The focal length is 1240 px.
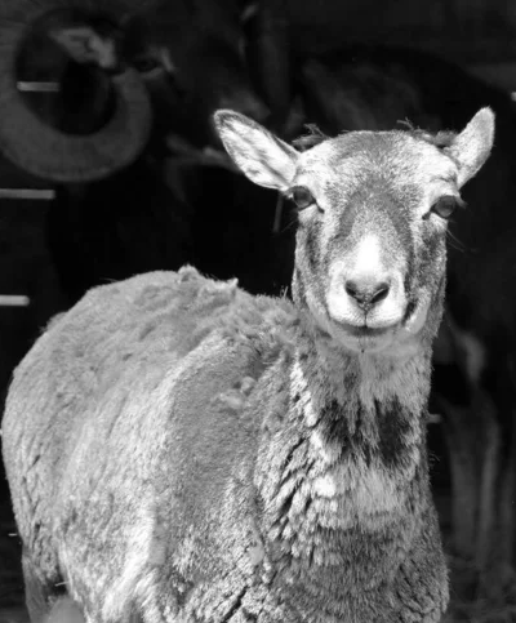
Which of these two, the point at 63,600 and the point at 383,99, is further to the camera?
the point at 383,99

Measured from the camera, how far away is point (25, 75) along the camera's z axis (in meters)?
5.60

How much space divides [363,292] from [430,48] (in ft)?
11.1

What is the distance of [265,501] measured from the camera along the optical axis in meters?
2.65

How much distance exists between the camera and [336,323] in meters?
2.43

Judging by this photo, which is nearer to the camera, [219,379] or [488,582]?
[219,379]

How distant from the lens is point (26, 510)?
3.45 meters

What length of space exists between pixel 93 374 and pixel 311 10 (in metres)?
2.72

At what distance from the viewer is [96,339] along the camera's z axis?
11.4 ft

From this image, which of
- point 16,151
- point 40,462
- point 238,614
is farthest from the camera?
point 16,151

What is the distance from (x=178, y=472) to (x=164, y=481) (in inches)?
1.9

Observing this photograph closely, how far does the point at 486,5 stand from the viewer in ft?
17.8

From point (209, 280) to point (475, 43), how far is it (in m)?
2.42

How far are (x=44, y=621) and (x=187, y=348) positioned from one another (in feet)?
3.09

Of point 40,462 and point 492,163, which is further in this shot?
point 492,163

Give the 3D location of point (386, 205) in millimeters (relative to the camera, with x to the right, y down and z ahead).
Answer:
(260, -214, 2507)

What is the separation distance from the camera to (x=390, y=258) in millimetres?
2404

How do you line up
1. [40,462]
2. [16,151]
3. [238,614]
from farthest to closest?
[16,151]
[40,462]
[238,614]

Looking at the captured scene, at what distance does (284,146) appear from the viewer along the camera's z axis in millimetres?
2827

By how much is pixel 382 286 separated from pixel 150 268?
3300mm

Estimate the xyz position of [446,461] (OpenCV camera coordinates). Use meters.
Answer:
(0.87, 0.69, 5.74)

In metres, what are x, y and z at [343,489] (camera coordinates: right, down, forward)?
(0.18, 0.37, 2.57)

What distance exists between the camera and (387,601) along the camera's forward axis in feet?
8.75
